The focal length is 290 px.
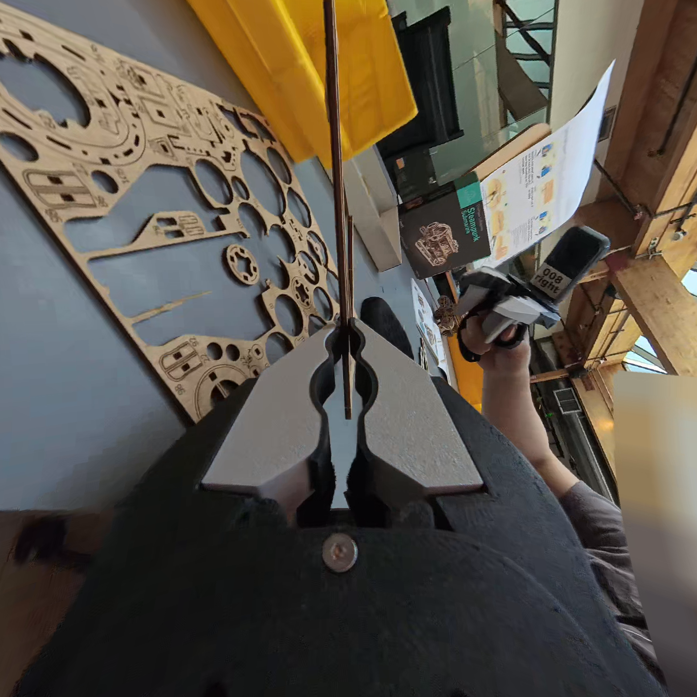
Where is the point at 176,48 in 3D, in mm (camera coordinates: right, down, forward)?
(-90, -158, 154)

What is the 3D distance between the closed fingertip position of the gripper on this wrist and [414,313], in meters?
0.441

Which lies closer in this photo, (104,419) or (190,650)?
(190,650)

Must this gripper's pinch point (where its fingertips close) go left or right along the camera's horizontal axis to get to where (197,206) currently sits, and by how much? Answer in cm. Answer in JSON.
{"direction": "left", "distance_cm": 6.9}

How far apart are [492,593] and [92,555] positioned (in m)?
0.094

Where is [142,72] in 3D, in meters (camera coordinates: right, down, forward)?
(-0.087, -0.117, 0.123)

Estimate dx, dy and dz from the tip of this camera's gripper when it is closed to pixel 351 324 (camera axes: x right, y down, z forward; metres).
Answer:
(0.002, 0.004, -0.027)

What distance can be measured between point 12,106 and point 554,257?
1.442ft

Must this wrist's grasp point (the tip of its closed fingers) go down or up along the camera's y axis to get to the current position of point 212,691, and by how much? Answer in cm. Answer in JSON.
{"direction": "down", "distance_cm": 5.8}

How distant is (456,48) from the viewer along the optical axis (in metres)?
3.394

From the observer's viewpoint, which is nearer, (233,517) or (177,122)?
(233,517)

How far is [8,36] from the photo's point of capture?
0.084 m

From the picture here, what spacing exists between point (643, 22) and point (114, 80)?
5399mm

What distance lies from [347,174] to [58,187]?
10.95 inches

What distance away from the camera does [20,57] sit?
3.45 inches

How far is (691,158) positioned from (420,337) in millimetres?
4641

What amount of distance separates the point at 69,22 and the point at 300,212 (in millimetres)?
142

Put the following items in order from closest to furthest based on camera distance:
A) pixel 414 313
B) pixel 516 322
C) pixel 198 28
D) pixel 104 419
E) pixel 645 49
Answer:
pixel 104 419 < pixel 198 28 < pixel 516 322 < pixel 414 313 < pixel 645 49

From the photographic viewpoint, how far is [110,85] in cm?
10.9

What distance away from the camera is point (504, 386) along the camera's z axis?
1.399 ft

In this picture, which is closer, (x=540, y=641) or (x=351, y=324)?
(x=540, y=641)

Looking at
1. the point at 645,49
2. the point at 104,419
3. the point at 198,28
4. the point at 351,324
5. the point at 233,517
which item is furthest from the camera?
the point at 645,49

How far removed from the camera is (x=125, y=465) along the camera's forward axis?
86mm

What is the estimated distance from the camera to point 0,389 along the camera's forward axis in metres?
0.069

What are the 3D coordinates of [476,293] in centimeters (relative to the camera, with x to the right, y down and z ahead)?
(14.3, -6.1, 32.7)

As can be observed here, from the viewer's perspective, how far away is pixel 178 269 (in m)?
0.118

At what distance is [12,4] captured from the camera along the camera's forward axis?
90 mm
